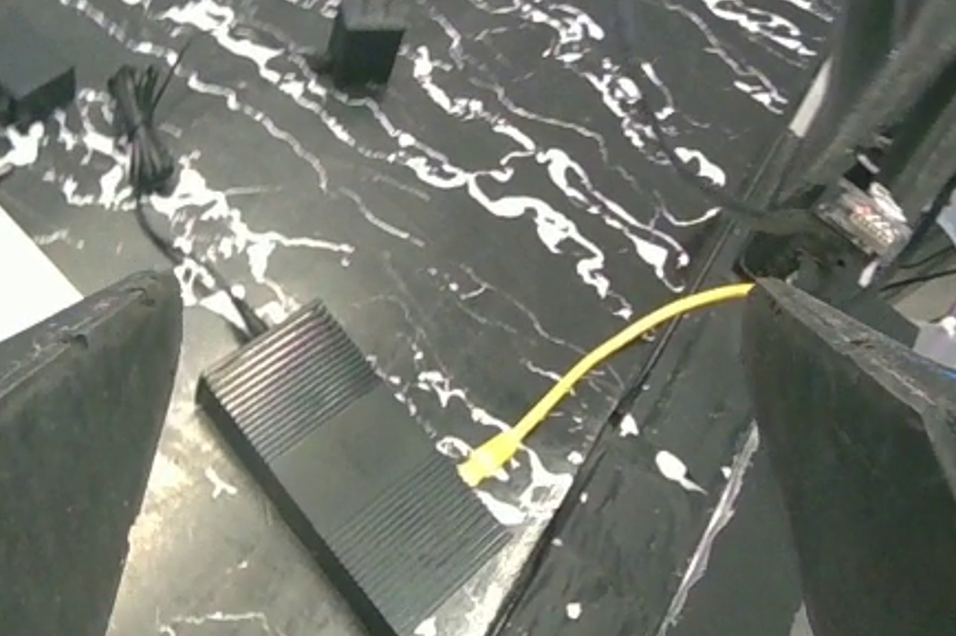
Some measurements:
How long would the ribbed black box located at (402, 535) be if I held it up to a ruler? Round it. Say it as you would aloud.
Answer: fourteen centimetres
For my lab report, what is the width of the ribbed black box located at (402, 535)? Round it. Say it as you would aloud.
Answer: seven centimetres
Estimate the distance from the camera to the black adapter located at (12, 64). Round it. Say it as you would aloud.
Answer: forty-seven centimetres
What's the 3D distance the black adapter located at (12, 64) to the yellowish connector located at (485, 461)? Round it. Say it as you would aloud.
Answer: thirty centimetres
